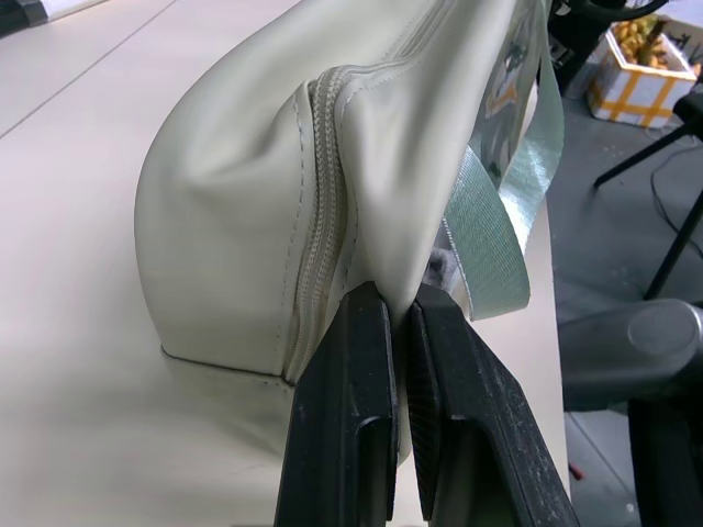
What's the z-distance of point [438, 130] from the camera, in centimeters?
9.5cm
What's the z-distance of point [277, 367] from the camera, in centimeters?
11.9cm
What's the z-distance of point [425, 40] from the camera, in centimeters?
11.8cm
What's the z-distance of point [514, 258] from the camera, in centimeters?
13.3cm
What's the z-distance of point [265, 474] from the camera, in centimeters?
17.6cm
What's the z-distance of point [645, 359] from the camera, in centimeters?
39.3cm
